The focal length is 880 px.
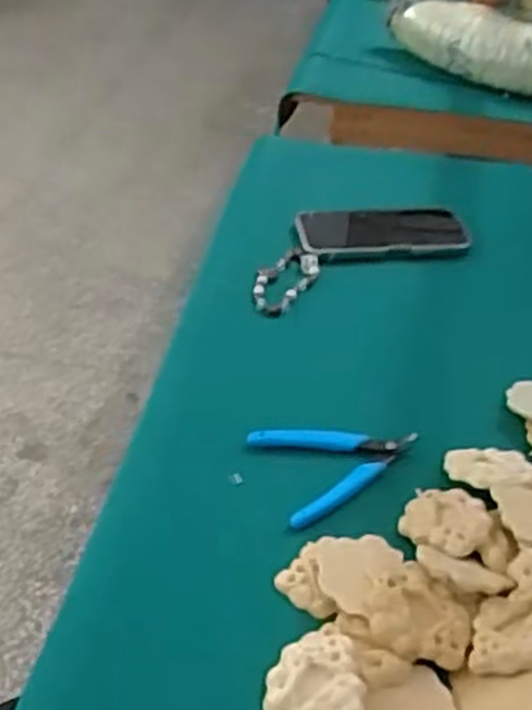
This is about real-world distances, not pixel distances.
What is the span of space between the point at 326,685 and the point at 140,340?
1475 mm

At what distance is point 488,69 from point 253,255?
0.55 meters

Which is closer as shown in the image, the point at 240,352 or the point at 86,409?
the point at 240,352

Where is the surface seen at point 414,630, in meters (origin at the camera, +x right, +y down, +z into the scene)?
(0.088, 0.163, 0.517)

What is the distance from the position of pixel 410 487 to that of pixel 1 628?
906 mm

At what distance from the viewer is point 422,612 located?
531mm

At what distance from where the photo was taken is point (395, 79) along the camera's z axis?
1.28m

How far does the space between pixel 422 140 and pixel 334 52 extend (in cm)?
22.0

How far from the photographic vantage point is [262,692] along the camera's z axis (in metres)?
0.50

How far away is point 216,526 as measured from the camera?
0.60m

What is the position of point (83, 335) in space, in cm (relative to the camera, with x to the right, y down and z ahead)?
(-40.5, -4.3, 193.6)

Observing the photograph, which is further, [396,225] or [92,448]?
[92,448]

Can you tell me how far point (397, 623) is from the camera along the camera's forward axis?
0.52 meters

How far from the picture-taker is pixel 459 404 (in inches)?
27.52

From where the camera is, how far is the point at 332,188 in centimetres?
95.5

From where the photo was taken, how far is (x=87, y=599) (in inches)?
21.20

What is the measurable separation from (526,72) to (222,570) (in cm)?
88.6

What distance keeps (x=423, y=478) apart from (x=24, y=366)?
1351 mm

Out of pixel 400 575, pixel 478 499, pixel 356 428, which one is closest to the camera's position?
pixel 400 575

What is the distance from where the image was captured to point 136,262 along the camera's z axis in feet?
7.19

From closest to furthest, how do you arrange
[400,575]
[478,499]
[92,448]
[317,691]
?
[317,691] → [400,575] → [478,499] → [92,448]

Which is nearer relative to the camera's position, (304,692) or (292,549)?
(304,692)

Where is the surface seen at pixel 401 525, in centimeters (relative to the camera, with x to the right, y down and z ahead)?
(9.2, 11.6, 60.0)
